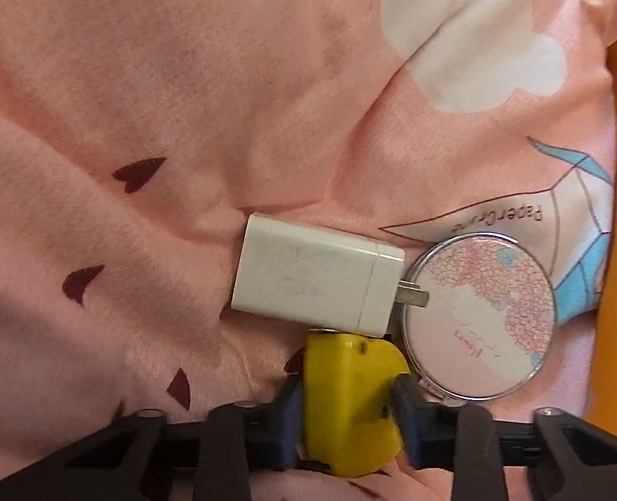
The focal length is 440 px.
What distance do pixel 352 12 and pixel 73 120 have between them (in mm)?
101

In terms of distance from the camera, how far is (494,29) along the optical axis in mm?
176

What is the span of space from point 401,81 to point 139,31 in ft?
0.368

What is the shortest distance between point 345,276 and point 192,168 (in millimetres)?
62

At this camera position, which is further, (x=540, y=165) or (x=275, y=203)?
(x=540, y=165)

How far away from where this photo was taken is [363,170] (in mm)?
173

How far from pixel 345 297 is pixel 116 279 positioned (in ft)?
0.250

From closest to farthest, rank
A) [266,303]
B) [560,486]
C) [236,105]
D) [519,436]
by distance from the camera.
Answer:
[560,486]
[519,436]
[236,105]
[266,303]

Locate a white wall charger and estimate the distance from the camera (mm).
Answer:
(312,282), 149 mm

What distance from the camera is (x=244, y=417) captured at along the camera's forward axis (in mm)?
101

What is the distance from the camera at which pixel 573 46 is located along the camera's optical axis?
18.4cm

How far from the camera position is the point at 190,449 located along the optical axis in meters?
0.087

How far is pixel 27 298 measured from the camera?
0.078 meters

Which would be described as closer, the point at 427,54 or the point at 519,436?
the point at 519,436

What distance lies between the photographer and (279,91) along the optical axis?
0.135 metres

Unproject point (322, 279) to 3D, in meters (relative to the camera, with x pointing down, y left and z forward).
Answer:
(0.010, -0.005, 0.149)

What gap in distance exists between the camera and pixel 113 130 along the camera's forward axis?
104 mm

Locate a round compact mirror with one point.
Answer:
[480, 314]

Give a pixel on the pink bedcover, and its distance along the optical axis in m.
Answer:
[112,62], 0.093 m

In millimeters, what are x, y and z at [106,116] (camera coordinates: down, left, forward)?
(-34, 51, 101)
